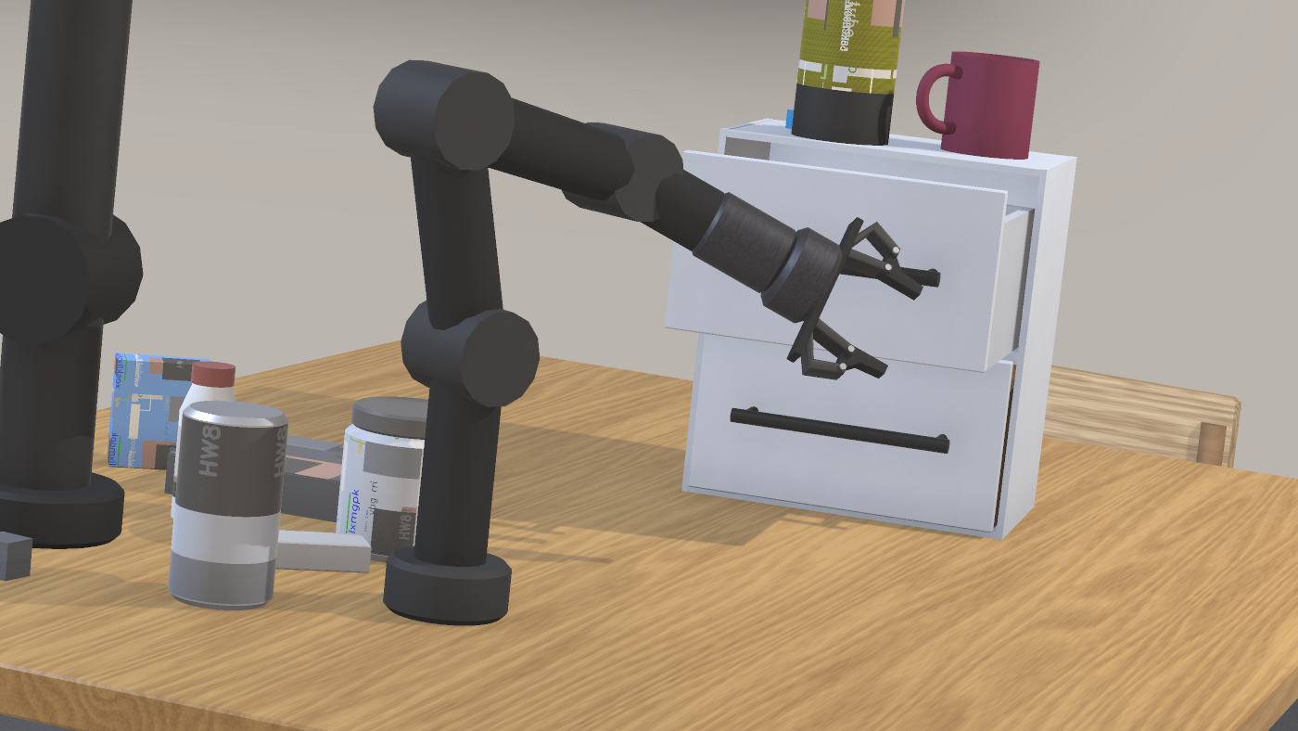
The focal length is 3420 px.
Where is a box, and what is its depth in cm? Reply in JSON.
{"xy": [146, 408], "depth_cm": 253.7}
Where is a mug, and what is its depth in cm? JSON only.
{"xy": [984, 104], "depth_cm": 263.4}
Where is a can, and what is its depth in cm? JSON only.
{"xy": [227, 505], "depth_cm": 211.6}
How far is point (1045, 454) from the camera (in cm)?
303.1
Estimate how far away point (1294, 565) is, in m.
2.64
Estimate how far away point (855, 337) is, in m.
2.49
